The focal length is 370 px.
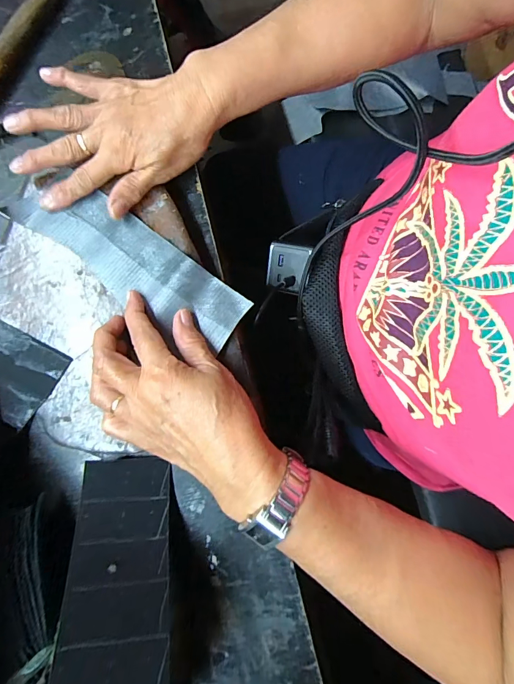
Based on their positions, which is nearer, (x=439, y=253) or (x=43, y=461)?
(x=439, y=253)

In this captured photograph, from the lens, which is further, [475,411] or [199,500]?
[199,500]

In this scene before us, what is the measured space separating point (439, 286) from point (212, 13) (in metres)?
1.370

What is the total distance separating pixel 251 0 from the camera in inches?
43.32

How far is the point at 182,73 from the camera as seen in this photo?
0.266m

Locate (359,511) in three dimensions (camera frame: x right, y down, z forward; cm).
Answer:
(6.7, 10.7, 26.6)

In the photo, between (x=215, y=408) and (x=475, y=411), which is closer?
(x=475, y=411)

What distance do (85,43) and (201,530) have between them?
0.471 metres

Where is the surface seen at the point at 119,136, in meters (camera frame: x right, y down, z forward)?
(-0.111, -0.166, 0.276)

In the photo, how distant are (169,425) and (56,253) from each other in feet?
0.595

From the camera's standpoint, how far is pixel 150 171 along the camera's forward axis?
0.288 metres

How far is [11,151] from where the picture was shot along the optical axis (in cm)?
33.3

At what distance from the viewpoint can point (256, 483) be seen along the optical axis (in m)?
0.249

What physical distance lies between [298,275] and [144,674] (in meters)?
0.303

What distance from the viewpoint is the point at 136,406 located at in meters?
0.267

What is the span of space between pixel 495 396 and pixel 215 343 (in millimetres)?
188

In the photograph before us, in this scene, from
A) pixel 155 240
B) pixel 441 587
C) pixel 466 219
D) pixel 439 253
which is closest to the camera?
pixel 466 219

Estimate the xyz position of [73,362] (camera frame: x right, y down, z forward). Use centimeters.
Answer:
(-14.9, 1.3, 30.7)

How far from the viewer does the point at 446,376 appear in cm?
20.5

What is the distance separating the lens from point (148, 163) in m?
0.283

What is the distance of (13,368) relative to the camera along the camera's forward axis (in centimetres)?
30.5

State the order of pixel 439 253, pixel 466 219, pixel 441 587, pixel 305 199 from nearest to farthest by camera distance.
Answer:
pixel 466 219, pixel 439 253, pixel 441 587, pixel 305 199

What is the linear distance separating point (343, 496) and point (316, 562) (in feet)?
0.137
